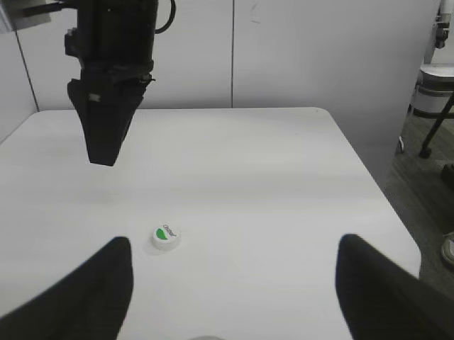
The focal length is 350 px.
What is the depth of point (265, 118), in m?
0.70
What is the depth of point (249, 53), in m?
0.71
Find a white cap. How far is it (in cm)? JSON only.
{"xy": [166, 237], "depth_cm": 41.0}
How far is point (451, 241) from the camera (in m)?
1.19
